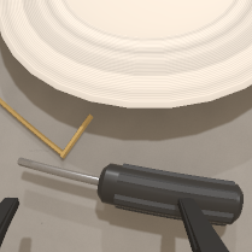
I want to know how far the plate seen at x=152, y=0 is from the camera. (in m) 0.165
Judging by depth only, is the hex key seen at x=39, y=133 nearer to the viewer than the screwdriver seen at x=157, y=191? no
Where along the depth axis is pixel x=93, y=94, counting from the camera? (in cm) 13.9
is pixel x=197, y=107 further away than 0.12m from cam yes
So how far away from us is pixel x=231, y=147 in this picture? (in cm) 14.2
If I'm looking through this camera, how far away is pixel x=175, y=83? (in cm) 13.7
